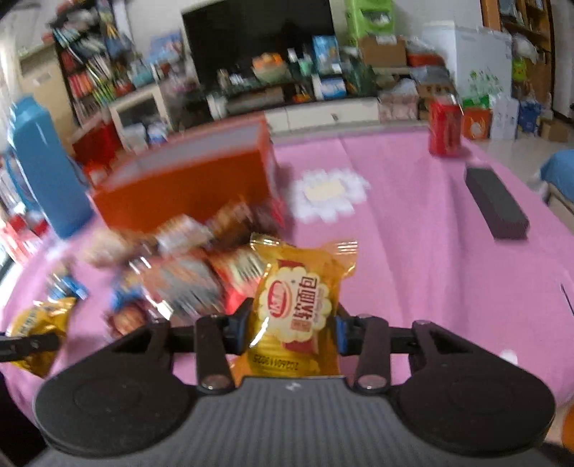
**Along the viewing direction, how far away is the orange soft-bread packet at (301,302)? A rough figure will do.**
0.11 meters

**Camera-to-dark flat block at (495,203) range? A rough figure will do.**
0.26 meters

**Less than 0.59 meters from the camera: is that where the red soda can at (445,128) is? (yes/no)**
yes

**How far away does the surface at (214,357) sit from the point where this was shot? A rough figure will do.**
0.07 meters

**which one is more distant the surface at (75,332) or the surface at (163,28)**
the surface at (163,28)

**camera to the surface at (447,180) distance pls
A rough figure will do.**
0.36 meters

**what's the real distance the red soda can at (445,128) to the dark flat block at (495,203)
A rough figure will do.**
0.19 meters

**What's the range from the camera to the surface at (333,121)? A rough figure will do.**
1.50 meters

